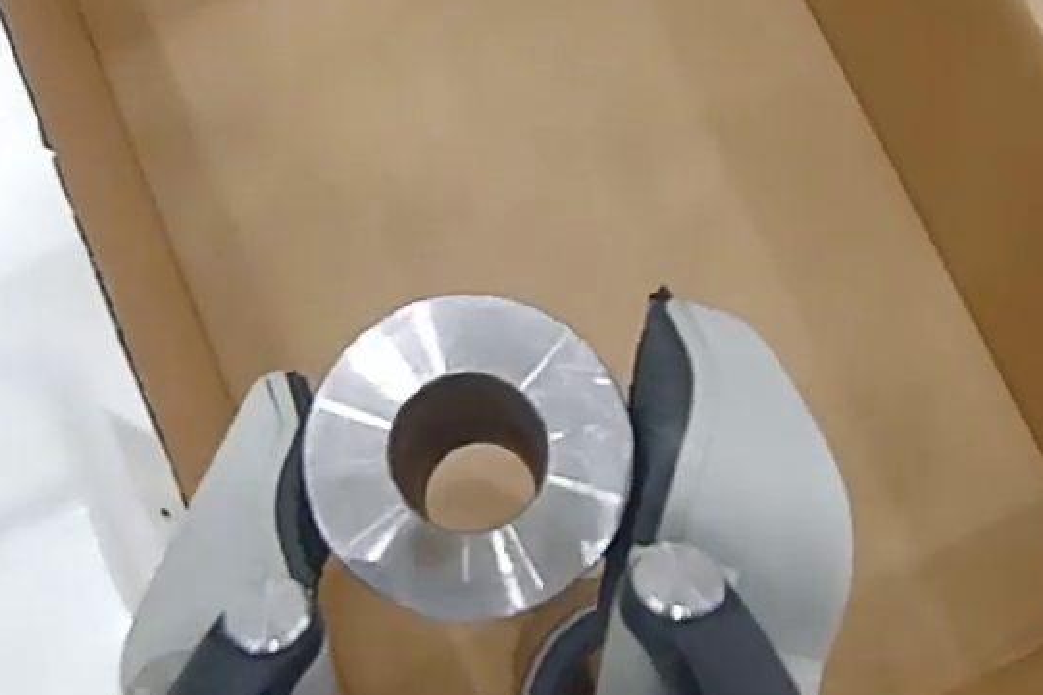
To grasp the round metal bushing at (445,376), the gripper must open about 0.038 m.
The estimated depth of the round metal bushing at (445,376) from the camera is 0.110 m.
